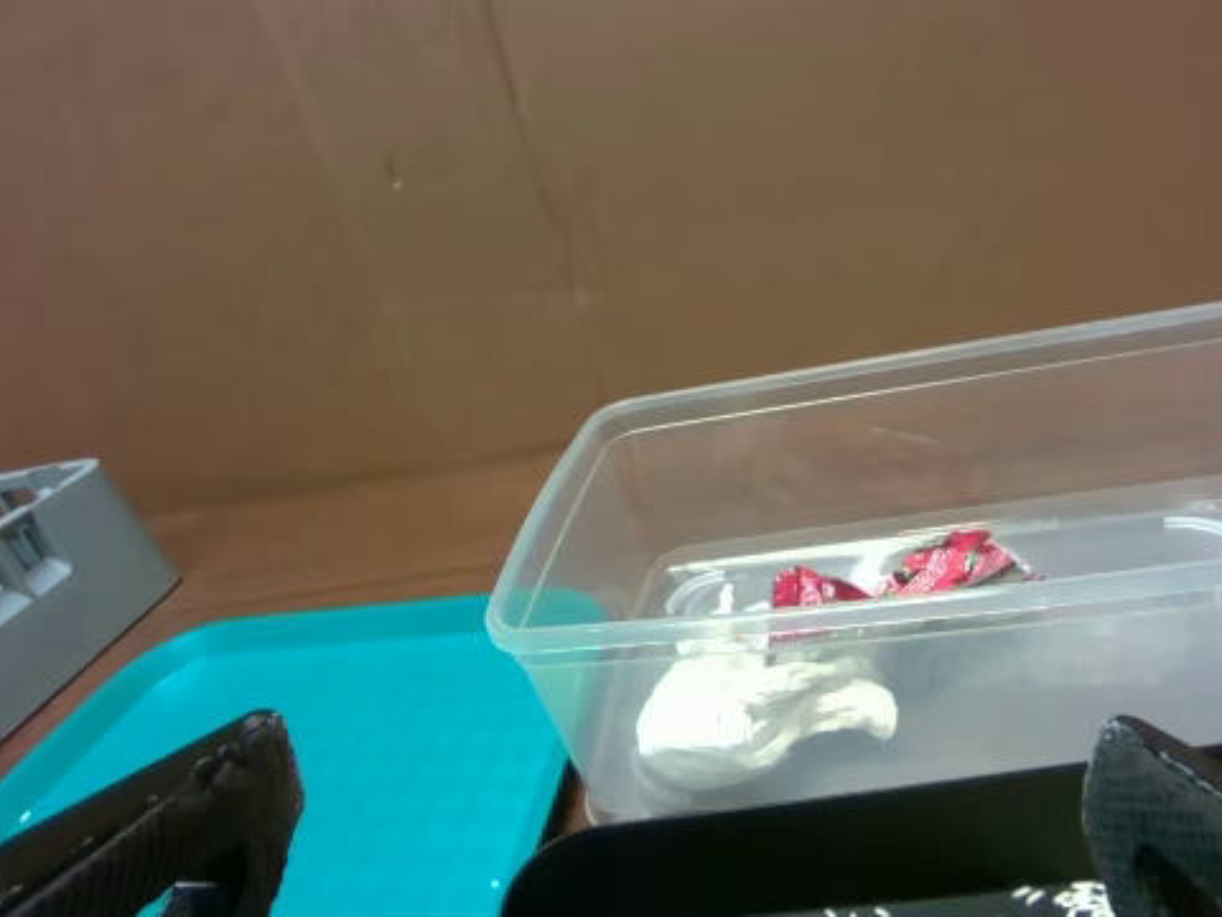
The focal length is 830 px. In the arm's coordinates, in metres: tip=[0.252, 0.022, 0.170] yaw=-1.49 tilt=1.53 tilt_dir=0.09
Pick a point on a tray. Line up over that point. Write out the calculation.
Tray: pixel (426, 742)
Spot straight below the gripper: below the image
Error right in the image ≈ -0.170 m
Error up in the image ≈ 0.211 m
Image right, in the arm's axes = (cos(yaw), sin(yaw)) = (cos(-1.49), sin(-1.49)) = (0.081, -0.997)
Image up, in the arm's axes = (-sin(yaw), cos(yaw)) = (0.997, 0.081)
Move = error right × image right + error up × image up = -0.170 × (0.081, -0.997) + 0.211 × (0.997, 0.081) = (0.197, 0.187) m
Target = tip + move = (0.252, 0.022) + (0.197, 0.187) = (0.449, 0.209) m
Distance to move = √(0.197² + 0.187²) = 0.272 m
Lined up already (within 0.02 m)? 0.272 ≥ 0.02, so no
